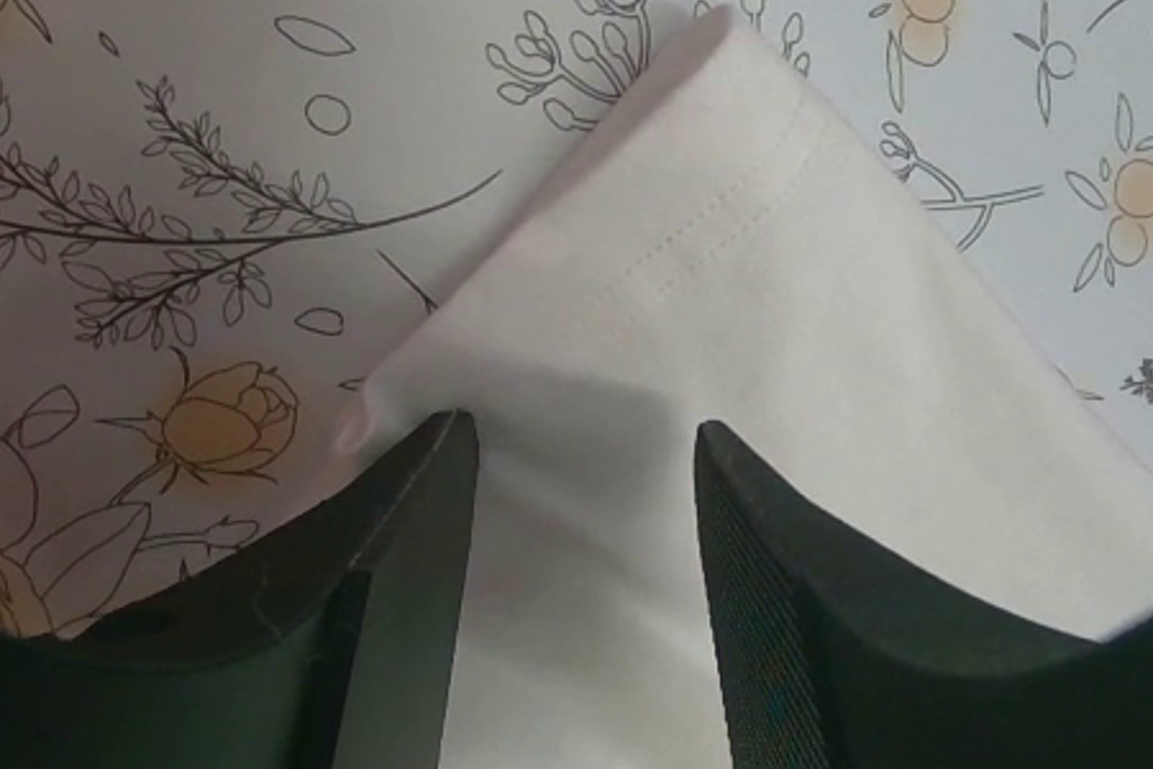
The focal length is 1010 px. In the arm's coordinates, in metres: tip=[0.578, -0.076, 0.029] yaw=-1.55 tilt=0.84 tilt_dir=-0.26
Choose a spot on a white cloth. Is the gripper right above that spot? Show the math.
White cloth: pixel (721, 260)
Going straight down, the gripper lands at: (561, 431)
Error right in the picture ≈ 0.025 m
Error up in the picture ≈ 0.026 m
Picture right, in the arm's axes = (cos(yaw), sin(yaw)) = (cos(-1.55), sin(-1.55)) = (0.021, -1.000)
Picture up, in the arm's axes = (-sin(yaw), cos(yaw)) = (1.000, 0.021)
Move = error right * picture right + error up * picture up = 0.025 * (0.021, -1.000) + 0.026 * (1.000, 0.021) = (0.027, -0.024) m
Target = tip + move = (0.578, -0.076) + (0.027, -0.024) = (0.605, -0.100) m
Length of the move = sqrt(0.027^2 + (-0.024)^2) = 0.036 m
Lined up (within 0.02 m)? 0.036 >= 0.02, so no
